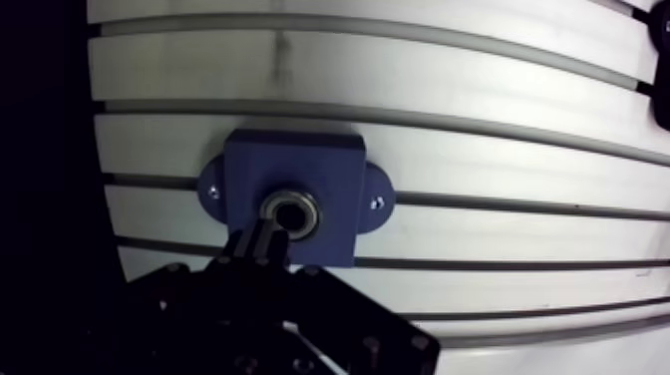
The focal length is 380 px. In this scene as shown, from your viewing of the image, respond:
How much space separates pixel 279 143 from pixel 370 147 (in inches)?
2.14

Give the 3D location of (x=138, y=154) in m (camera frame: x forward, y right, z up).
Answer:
(0.223, -0.124, 0.028)

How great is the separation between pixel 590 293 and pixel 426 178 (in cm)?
20.4

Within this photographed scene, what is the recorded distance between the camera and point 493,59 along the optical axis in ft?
0.643

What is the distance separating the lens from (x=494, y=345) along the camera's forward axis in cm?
28.9

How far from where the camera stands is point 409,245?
0.250 meters

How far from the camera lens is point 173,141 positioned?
0.720 ft

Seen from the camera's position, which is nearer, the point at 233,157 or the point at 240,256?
the point at 240,256

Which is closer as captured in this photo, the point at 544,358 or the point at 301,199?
the point at 301,199

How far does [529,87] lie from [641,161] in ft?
0.417

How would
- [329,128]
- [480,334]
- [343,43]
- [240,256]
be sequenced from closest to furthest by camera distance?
[240,256], [343,43], [329,128], [480,334]

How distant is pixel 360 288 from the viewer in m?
0.267

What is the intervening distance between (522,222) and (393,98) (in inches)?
5.04

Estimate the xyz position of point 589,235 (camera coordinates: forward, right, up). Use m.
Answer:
(0.249, 0.203, -0.030)

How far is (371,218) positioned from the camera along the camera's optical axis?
0.228 m

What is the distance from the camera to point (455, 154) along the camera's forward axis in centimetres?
22.2

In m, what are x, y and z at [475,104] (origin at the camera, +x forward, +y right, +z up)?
(0.208, 0.084, 0.055)

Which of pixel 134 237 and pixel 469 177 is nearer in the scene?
pixel 469 177

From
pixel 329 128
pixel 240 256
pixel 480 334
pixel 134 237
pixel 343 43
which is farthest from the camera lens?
pixel 480 334

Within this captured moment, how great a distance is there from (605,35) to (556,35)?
0.136 feet

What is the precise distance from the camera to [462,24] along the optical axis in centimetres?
18.8

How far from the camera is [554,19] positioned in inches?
7.17

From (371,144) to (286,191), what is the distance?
0.058m
